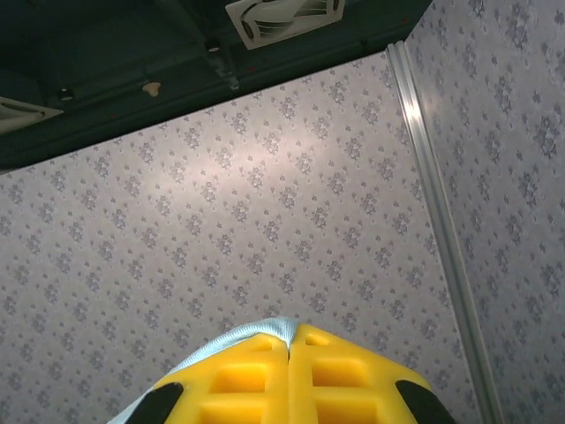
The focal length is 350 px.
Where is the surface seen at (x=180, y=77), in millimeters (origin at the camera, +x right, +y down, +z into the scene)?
(-661, -866, 2198)

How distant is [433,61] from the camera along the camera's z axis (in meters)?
0.615

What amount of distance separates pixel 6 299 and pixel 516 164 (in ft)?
3.336

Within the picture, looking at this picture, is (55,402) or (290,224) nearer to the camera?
(290,224)

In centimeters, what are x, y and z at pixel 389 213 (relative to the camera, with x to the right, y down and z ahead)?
(23.5, 0.2, 76.3)

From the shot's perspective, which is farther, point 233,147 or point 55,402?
point 55,402

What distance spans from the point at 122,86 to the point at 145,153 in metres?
1.639

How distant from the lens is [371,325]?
31.41 inches

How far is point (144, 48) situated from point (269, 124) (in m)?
1.750

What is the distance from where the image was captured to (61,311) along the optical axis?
753 mm

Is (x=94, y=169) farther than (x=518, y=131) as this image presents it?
Yes

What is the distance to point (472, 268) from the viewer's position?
2.281 ft

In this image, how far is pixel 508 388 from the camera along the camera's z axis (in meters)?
0.685

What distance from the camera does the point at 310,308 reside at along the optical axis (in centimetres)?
79.4

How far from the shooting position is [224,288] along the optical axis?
28.71 inches

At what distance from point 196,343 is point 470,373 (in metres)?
0.633

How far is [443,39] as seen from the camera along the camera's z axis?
56.6cm
